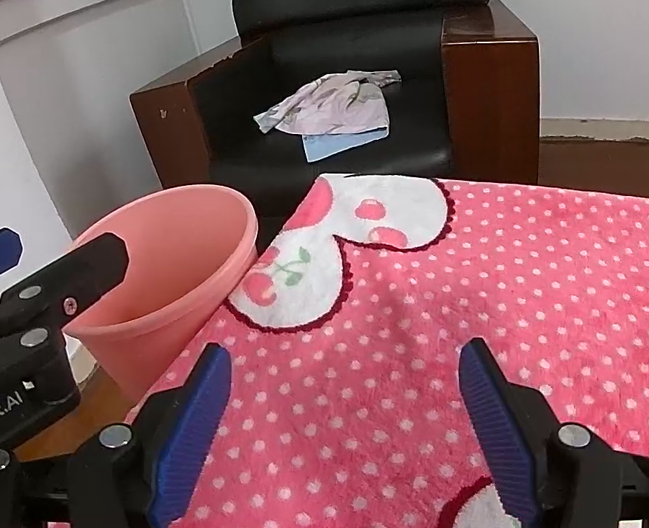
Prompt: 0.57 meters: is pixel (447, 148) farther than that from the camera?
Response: Yes.

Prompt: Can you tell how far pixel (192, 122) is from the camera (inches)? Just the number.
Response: 37.3

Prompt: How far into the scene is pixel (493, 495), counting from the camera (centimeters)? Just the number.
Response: 19.6

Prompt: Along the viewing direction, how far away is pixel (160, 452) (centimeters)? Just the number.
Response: 7.7

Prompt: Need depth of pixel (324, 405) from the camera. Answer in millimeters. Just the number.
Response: 269

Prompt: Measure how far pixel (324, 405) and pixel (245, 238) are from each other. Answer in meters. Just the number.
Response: 0.165

